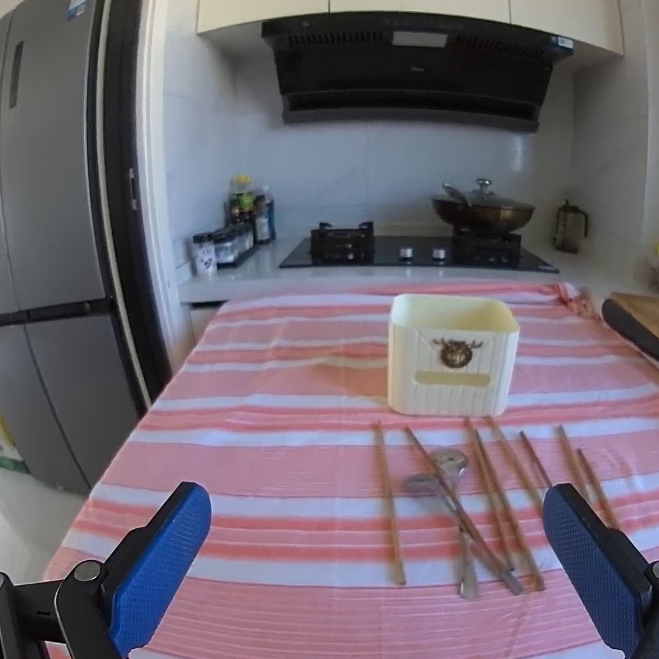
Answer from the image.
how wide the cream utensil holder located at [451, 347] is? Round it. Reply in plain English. The estimated width of the cream utensil holder located at [451, 347] is 0.15 m.
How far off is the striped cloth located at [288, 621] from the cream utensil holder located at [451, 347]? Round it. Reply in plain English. From the cream utensil holder located at [451, 347] to the striped cloth located at [288, 621] it is 0.34 m.
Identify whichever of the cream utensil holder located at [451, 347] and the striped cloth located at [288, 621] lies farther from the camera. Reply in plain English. Of the two, the cream utensil holder located at [451, 347] and the striped cloth located at [288, 621], the farther is the cream utensil holder.
